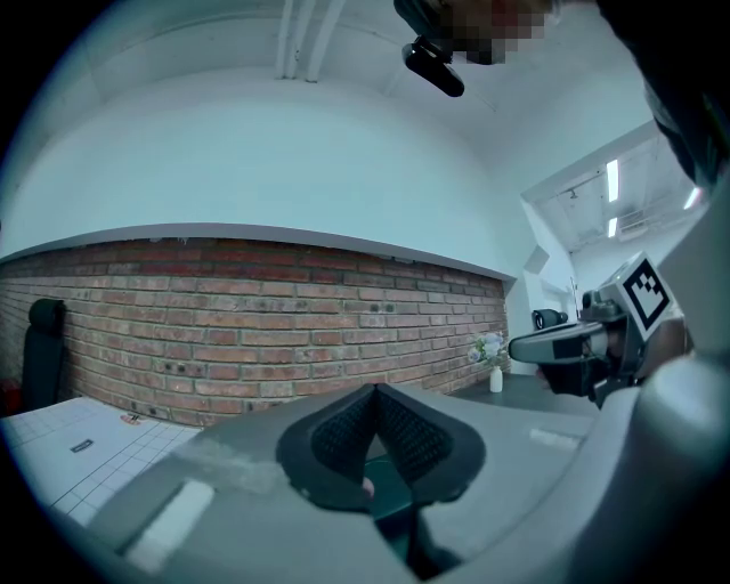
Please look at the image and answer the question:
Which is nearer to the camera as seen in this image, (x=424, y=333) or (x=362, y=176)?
(x=362, y=176)

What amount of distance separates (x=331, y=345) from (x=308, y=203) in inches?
19.34

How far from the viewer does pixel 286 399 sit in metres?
0.493

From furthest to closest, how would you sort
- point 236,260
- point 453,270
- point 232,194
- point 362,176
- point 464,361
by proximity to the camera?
1. point 453,270
2. point 464,361
3. point 362,176
4. point 236,260
5. point 232,194

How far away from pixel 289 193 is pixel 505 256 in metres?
1.296

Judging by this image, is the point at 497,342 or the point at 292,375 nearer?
the point at 292,375

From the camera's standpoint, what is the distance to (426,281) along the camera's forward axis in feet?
2.681

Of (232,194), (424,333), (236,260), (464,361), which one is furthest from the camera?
(464,361)

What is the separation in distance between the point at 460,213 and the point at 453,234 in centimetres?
18.4

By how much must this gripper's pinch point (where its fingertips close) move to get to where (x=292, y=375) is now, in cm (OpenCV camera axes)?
(-25.9, 22.0, 41.0)

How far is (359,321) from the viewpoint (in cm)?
65.0

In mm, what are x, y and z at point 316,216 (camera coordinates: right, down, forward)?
(-165, -255, 517)

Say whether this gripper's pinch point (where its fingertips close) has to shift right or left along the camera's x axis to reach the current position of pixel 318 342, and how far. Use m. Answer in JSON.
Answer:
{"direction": "left", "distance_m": 0.178}

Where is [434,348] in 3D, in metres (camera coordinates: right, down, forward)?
(0.312, 0.253, 0.759)

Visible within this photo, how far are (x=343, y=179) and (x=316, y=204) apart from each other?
17.0cm

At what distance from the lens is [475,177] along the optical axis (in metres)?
1.035

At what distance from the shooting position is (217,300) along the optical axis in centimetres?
46.8

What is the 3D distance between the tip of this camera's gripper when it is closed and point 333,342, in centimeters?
51.8

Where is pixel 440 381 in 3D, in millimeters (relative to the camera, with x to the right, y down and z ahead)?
(351, 418, 739)

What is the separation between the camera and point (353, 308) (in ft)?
2.132

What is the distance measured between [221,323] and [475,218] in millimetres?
1320

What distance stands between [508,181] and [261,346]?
76.72 inches

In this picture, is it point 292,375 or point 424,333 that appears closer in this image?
point 292,375

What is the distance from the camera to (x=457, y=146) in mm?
1080

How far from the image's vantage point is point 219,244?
49.5 cm

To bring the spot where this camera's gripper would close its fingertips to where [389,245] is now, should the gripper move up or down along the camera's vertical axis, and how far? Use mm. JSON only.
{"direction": "up", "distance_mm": 235}

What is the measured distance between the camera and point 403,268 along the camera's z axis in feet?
2.547
